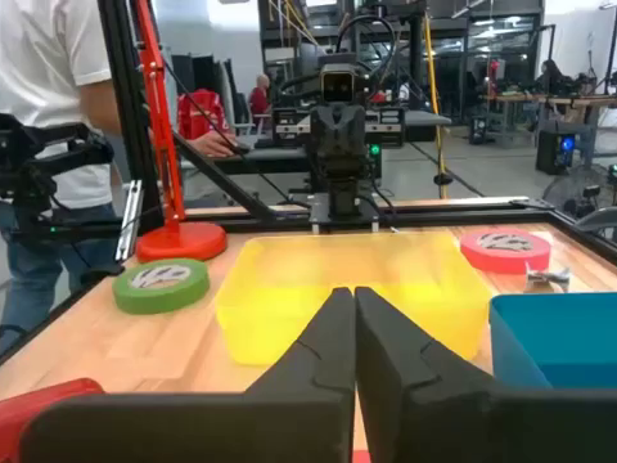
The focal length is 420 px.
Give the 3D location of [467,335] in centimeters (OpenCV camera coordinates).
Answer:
(14.4, 9.4, 37.5)

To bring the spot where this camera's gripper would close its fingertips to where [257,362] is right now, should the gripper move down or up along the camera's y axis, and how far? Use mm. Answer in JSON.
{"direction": "down", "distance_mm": 106}

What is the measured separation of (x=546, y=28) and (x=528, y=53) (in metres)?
0.323

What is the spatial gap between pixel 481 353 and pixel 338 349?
37.4cm

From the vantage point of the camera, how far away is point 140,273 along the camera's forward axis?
574 mm

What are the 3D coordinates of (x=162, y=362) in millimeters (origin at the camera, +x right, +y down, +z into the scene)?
(-144, 129, 412)

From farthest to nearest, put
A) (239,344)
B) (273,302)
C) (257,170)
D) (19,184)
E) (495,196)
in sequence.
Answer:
(495,196) → (257,170) → (19,184) → (273,302) → (239,344)

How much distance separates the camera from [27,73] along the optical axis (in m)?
0.904

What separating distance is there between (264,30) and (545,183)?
3784mm

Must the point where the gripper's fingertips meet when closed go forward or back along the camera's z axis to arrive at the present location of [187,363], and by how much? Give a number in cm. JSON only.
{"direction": "forward", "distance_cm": 30.1}

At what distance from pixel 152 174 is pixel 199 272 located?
0.899ft

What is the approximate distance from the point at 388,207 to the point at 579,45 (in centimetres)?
571.2

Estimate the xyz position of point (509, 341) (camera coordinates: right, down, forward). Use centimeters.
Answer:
(15.1, 8.3, 30.9)

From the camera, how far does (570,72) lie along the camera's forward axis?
203.07 inches

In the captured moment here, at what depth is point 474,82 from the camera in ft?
18.815

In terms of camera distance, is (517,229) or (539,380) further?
(517,229)

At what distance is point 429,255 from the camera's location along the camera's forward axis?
548mm

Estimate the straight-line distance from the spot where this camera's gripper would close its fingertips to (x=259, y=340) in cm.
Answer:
30.0

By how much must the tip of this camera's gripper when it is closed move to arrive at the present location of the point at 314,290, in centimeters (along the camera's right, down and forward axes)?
(-0.4, 5.7, 43.3)

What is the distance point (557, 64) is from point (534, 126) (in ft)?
3.041

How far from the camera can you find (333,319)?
3.28 inches

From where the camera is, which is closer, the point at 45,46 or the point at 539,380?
the point at 539,380

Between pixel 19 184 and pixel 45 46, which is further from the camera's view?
pixel 45 46

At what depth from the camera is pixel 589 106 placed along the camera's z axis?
4.654 meters

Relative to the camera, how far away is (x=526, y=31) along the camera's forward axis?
5.306 meters

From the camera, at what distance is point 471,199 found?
86.5cm

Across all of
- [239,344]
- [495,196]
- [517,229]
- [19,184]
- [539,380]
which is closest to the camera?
[539,380]
